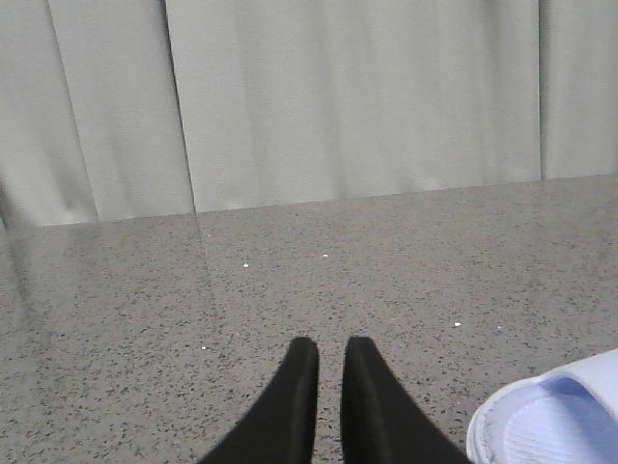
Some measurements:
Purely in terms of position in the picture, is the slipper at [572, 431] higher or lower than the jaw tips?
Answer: lower
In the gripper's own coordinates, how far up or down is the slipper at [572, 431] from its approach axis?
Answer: 7.9 centimeters down
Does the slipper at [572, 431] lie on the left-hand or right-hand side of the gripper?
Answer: right
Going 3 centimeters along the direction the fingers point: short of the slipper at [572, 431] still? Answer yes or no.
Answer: yes
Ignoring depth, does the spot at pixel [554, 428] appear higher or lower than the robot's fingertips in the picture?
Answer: lower
